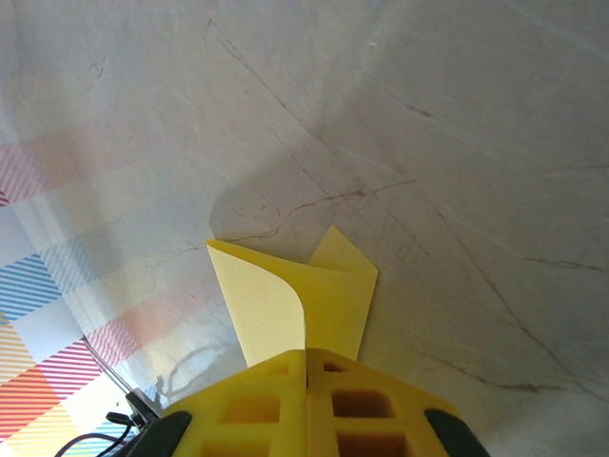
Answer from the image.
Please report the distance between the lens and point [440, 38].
roughly 6.0 centimetres

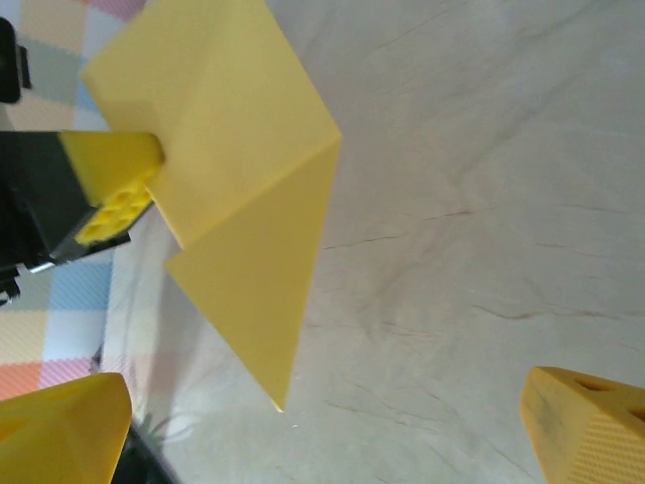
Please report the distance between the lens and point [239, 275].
roughly 17.0 centimetres

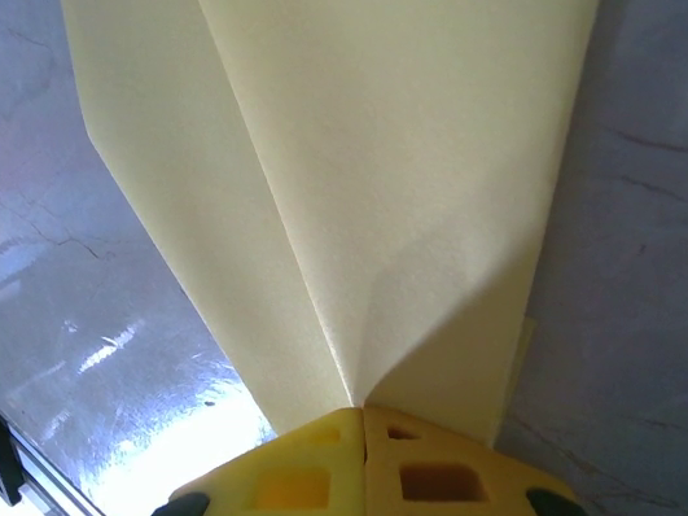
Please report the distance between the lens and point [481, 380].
roughly 7.2 centimetres

